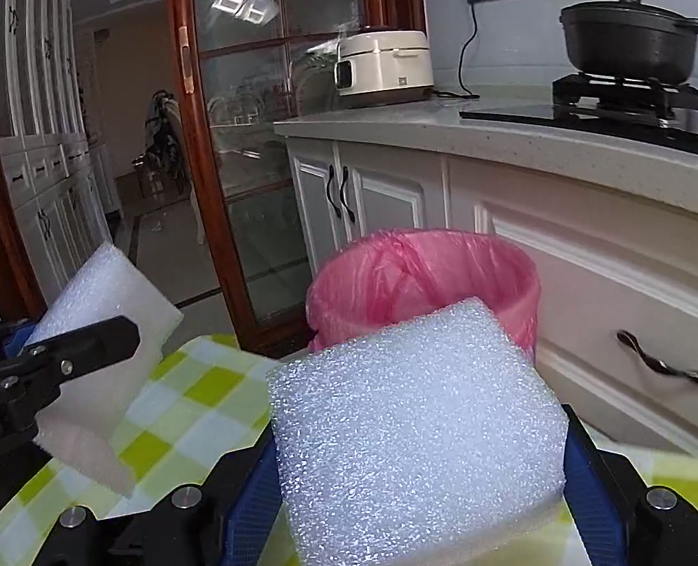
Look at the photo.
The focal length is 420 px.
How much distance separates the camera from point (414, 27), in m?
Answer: Roughly 1.300 metres.
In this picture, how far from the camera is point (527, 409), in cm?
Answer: Roughly 8.9 centimetres.
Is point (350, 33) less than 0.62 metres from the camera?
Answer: No.
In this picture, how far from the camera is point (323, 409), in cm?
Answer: Roughly 10.3 centimetres.
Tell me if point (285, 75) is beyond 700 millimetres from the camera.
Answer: Yes.
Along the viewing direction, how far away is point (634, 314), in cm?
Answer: Roughly 36.8 centimetres.
